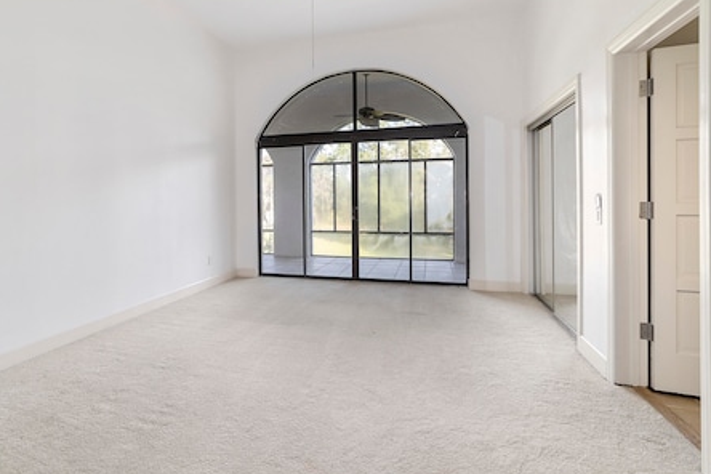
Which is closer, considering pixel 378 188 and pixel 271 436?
pixel 271 436

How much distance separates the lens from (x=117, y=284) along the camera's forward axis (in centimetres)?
380

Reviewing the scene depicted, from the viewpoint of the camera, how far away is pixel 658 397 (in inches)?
108

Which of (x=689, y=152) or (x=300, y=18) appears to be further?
(x=300, y=18)

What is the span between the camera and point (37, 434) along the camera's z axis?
2.01m

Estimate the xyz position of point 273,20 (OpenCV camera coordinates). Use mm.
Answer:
(-1035, -2711, 4979)

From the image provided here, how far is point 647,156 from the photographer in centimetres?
270

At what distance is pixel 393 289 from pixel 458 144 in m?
2.08

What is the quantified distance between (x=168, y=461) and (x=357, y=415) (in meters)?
0.95

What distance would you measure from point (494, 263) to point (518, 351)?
89.9 inches

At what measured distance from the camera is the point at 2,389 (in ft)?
8.03

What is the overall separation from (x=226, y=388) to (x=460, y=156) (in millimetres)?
4306

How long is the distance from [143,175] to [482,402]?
3.57 m

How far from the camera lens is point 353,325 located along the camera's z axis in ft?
13.1

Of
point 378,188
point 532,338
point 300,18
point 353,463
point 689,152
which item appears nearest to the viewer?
point 353,463

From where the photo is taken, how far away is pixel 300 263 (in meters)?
6.55

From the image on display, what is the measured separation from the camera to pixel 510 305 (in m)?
4.91

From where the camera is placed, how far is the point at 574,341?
12.1 ft

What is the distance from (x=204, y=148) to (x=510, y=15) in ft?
13.6

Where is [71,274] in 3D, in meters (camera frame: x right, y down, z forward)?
(-2.33, 0.31, 3.27)

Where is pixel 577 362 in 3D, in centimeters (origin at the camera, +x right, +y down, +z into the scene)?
(150, 84, 325)

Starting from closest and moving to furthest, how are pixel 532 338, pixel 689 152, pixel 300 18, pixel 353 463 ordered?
pixel 353 463
pixel 689 152
pixel 532 338
pixel 300 18

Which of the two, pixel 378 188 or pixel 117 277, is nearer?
pixel 117 277
